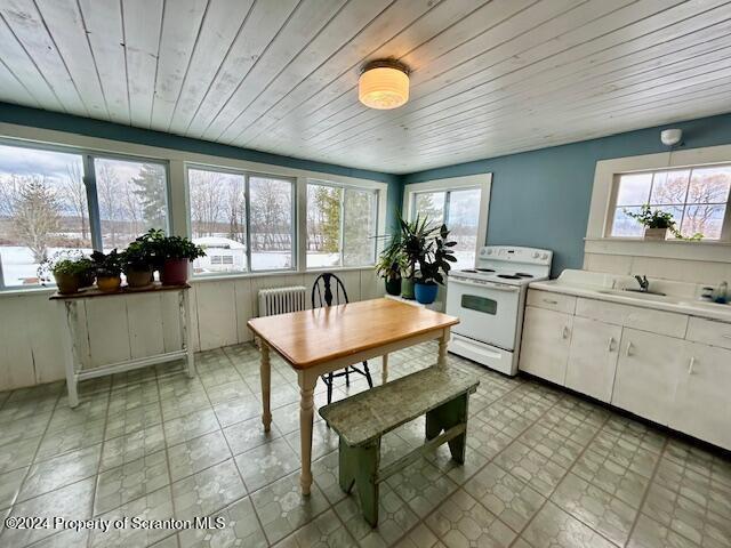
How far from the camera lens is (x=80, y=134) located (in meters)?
2.40

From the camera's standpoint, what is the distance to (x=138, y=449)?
181 cm

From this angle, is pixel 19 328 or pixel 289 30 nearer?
pixel 289 30

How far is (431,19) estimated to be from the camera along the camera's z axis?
117cm

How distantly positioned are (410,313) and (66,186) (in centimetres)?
305

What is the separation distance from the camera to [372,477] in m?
1.34

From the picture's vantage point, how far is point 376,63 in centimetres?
147

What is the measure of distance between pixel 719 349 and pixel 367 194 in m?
3.76

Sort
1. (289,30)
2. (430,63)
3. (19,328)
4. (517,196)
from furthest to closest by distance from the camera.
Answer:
(517,196) → (19,328) → (430,63) → (289,30)

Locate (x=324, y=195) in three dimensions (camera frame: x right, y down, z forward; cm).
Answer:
(-55, -106, 397)

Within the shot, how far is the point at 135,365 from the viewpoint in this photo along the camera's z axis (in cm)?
249

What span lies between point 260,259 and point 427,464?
9.11ft

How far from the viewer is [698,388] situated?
1894 mm

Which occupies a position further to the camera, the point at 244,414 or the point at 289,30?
the point at 244,414

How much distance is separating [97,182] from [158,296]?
1.13 meters

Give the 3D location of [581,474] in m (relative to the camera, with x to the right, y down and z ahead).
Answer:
(1.26, 1.17, 1.70)

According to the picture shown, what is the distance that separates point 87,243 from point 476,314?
3.70m

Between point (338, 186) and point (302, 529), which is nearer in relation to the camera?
point (302, 529)

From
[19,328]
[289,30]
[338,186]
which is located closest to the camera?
[289,30]

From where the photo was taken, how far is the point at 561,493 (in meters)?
1.57

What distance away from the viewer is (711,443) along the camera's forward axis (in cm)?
188

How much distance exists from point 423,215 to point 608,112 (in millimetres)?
2472

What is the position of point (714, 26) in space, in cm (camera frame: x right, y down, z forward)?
(138, -98, 116)
